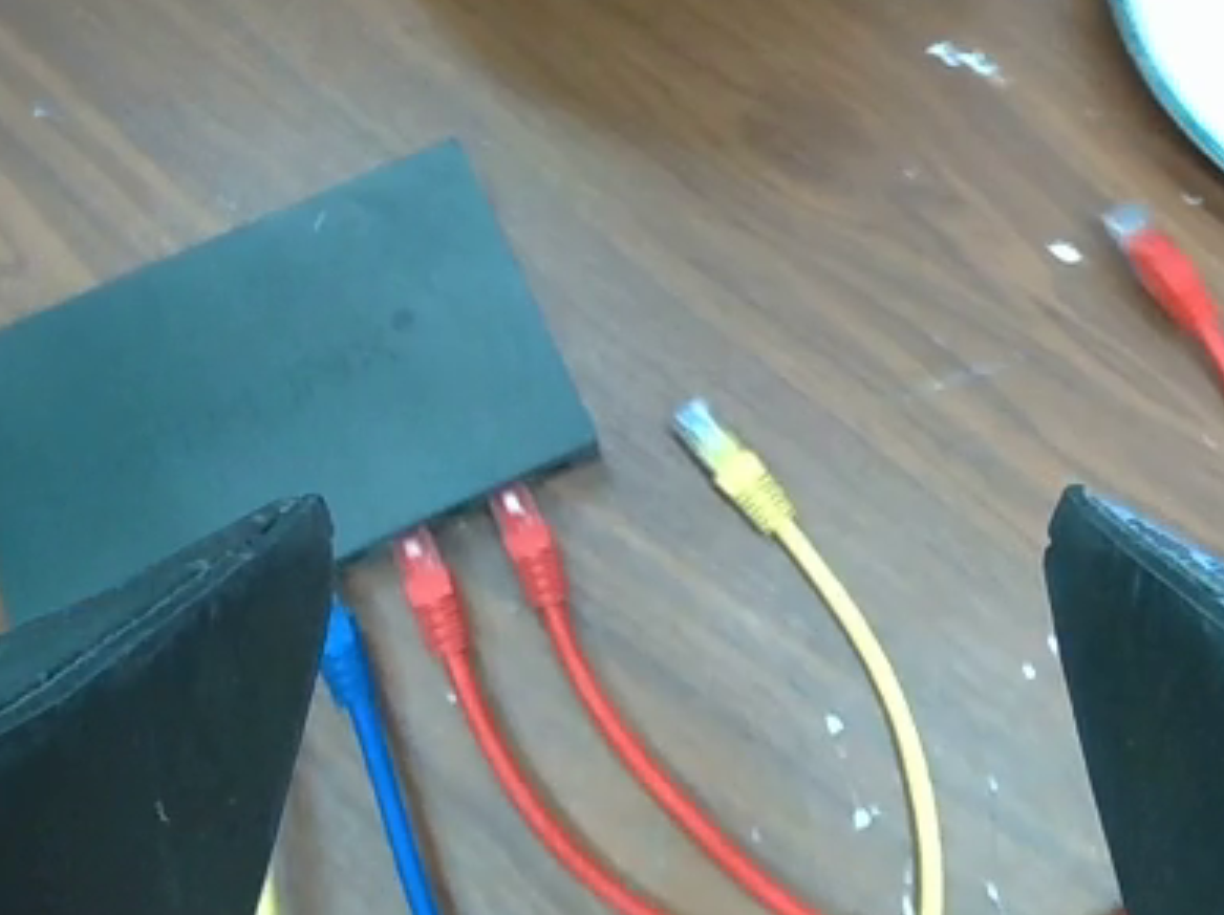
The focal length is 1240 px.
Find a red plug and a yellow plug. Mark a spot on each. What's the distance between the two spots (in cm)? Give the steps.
Red plug: pixel (527, 536), depth ~ 33.7 cm
Yellow plug: pixel (715, 448), depth ~ 35.3 cm
Gap in the image plane ~ 5.6 cm
Depth gap = 35.3 - 33.7 = 1.6 cm
Straight-line distance = sqrt(gap in the image plane**2 + depth gap**2) = sqrt(5.6**2 + 1.6**2) = 5.8 cm
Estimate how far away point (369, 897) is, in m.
0.33
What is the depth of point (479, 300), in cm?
34.4
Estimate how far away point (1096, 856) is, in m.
0.34
